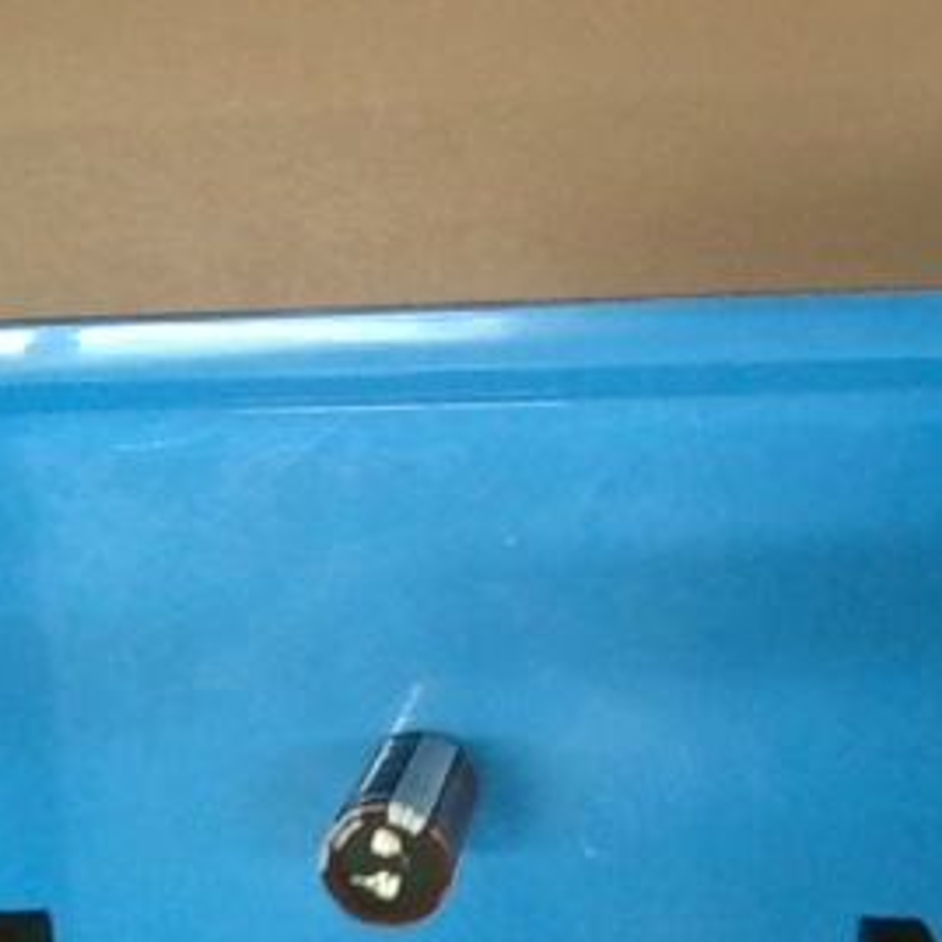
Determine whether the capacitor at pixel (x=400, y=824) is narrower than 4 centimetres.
yes

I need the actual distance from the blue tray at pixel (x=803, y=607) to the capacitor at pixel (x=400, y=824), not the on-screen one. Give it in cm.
about 11.0 centimetres

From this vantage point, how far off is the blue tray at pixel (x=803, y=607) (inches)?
about 13.0 inches

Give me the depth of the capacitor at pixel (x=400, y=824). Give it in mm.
about 298 millimetres

